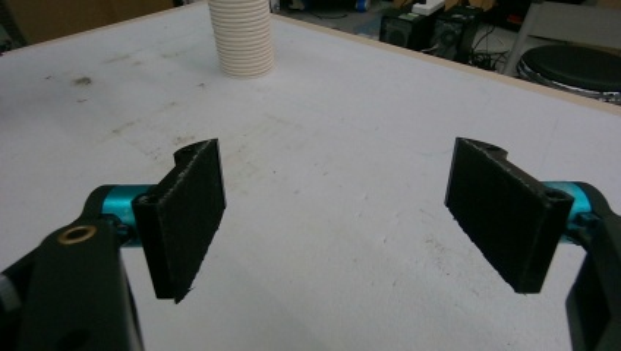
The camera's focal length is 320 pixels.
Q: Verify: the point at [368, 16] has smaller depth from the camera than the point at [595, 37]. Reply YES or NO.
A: NO
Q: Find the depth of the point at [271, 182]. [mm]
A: 267mm
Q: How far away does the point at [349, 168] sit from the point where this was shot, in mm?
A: 279mm
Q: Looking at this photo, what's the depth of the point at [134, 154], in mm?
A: 296mm
